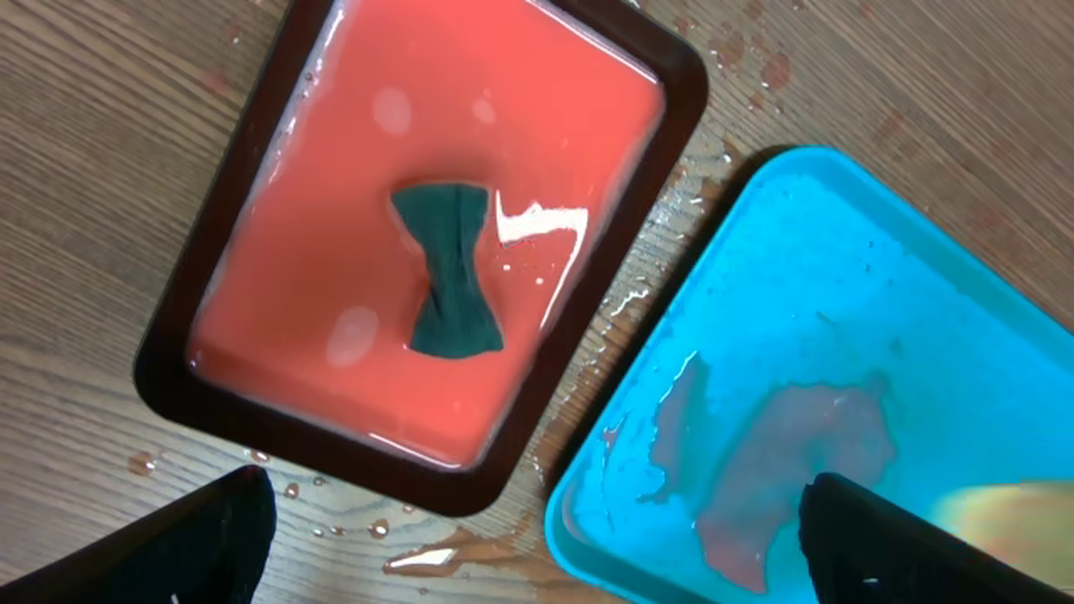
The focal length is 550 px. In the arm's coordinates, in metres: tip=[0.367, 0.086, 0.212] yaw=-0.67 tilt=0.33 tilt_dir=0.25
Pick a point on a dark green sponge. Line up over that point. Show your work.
Dark green sponge: at (442, 208)
Spot straight below the gripper: (461, 298)
Gap right in the image ≈ -0.008 m
Gap up in the image ≈ 0.044 m
Image right, in the arm's axes = (cos(yaw), sin(yaw)) = (cos(-0.67), sin(-0.67)) = (0.784, -0.621)
Image up, in the arm's axes = (-sin(yaw), cos(yaw)) = (0.621, 0.784)
Move = gap right × image right + gap up × image up = -0.008 × (0.784, -0.621) + 0.044 × (0.621, 0.784) = (0.021, 0.039) m
Goal = tip + move = (0.367, 0.086) + (0.021, 0.039) = (0.388, 0.125) m
Distance to move = √(0.021² + 0.039²) = 0.044 m
Lined up before moving (within 0.02 m)? 0.044 ≥ 0.02, so no
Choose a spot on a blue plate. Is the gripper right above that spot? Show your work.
Blue plate: at (848, 354)
Spot straight below the gripper: (461, 298)
Gap right in the image ≈ 0.255 m
Gap up in the image ≈ -0.051 m
Image right, in the arm's axes = (cos(yaw), sin(yaw)) = (cos(-0.67), sin(-0.67)) = (0.784, -0.621)
Image up, in the arm's axes = (-sin(yaw), cos(yaw)) = (0.621, 0.784)
Move = gap right × image right + gap up × image up = 0.255 × (0.784, -0.621) + (-0.051) × (0.621, 0.784) = (0.168, -0.198) m
Goal = tip + move = (0.367, 0.086) + (0.168, -0.198) = (0.535, -0.112) m
Distance to move = √(0.168² + (-0.198)²) = 0.260 m
Lined up (within 0.02 m)? 0.260 ≥ 0.02, so no
